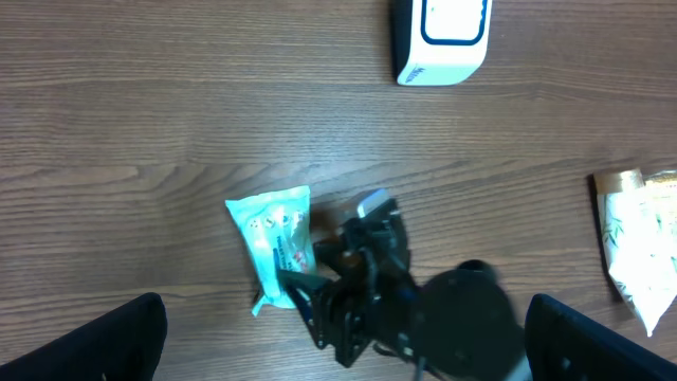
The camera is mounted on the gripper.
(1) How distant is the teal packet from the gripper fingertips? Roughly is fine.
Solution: Around 27 cm to the teal packet.
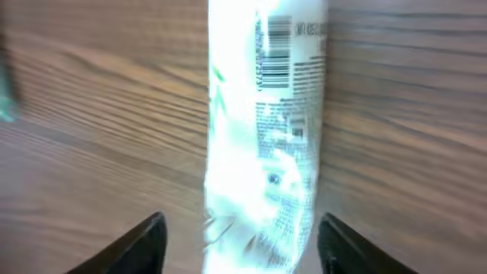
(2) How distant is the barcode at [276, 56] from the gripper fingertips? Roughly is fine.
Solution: Around 7 cm to the barcode at [276, 56].
